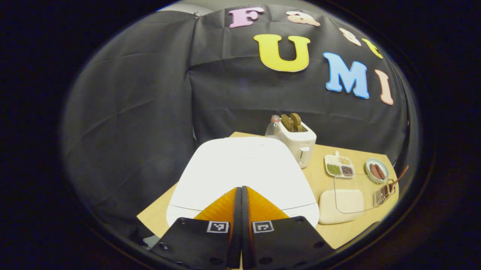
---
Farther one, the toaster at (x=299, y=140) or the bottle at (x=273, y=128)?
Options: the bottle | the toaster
the bottle
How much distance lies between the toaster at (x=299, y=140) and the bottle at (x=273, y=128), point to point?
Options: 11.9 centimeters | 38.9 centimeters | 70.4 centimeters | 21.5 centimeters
11.9 centimeters
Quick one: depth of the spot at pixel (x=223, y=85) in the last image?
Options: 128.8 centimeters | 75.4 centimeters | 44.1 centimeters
75.4 centimeters
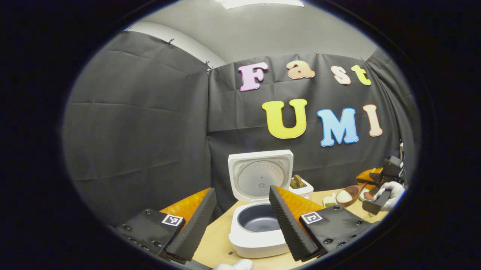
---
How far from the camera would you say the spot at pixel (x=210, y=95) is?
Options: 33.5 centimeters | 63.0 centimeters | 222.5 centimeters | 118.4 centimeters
118.4 centimeters
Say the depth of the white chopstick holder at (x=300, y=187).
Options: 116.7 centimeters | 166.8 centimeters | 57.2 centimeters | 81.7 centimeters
57.2 centimeters
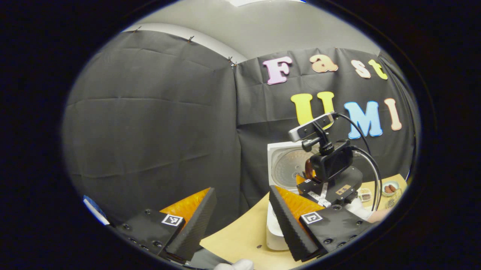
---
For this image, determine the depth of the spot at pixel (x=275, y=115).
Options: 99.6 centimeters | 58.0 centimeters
99.6 centimeters
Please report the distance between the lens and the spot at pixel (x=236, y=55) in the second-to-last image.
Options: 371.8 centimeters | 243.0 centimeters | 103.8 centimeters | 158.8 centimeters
243.0 centimeters
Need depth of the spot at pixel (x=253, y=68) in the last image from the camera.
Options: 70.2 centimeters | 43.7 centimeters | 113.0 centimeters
113.0 centimeters
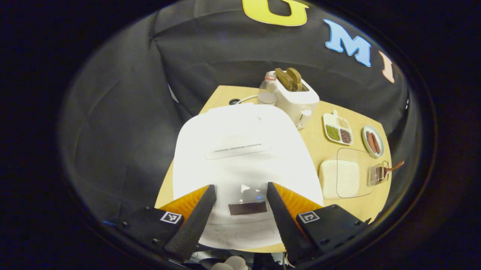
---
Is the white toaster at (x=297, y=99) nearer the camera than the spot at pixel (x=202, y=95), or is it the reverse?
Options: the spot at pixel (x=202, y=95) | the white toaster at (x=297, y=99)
the white toaster at (x=297, y=99)
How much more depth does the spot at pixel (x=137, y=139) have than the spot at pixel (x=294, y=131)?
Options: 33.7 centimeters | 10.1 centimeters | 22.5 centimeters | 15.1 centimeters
33.7 centimeters
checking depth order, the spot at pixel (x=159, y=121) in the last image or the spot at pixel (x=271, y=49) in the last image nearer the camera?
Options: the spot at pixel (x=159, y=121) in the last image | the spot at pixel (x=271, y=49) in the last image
the spot at pixel (x=271, y=49) in the last image
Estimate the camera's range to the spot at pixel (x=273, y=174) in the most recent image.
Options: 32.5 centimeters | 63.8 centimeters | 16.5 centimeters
16.5 centimeters
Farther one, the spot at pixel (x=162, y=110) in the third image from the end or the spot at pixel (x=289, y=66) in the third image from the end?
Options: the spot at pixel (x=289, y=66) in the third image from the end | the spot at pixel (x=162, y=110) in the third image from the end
the spot at pixel (x=289, y=66) in the third image from the end
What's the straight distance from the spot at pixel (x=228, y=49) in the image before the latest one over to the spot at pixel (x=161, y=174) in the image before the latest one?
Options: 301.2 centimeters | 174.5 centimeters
301.2 centimeters
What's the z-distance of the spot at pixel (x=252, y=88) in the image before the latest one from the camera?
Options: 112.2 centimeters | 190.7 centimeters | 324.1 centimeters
112.2 centimeters
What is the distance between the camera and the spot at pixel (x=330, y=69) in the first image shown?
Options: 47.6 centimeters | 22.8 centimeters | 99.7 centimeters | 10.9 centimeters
47.6 centimeters
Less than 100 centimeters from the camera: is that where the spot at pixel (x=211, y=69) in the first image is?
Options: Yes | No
Yes
